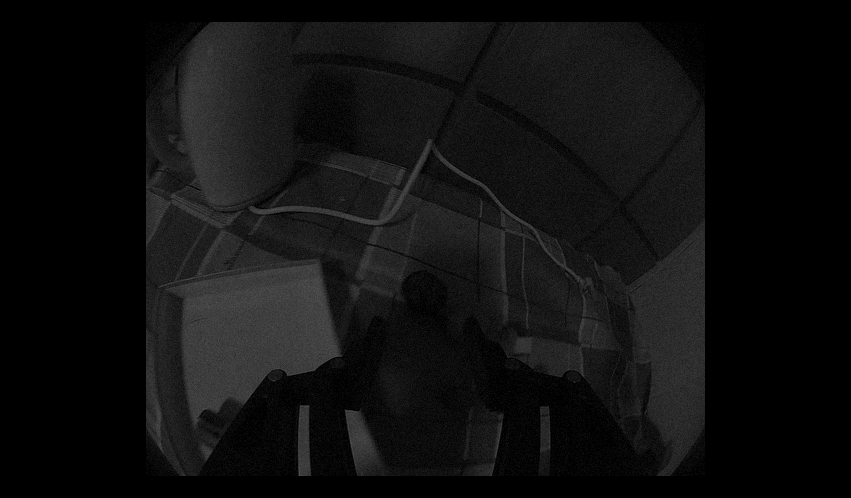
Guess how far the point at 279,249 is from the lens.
0.181 meters
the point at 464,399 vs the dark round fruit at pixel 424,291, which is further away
The dark round fruit at pixel 424,291
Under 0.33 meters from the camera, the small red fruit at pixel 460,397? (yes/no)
Yes
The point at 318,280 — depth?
0.158 meters
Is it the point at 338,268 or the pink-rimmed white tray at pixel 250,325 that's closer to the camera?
The pink-rimmed white tray at pixel 250,325
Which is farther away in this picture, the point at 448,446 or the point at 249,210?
The point at 249,210
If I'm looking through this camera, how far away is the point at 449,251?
0.262 meters
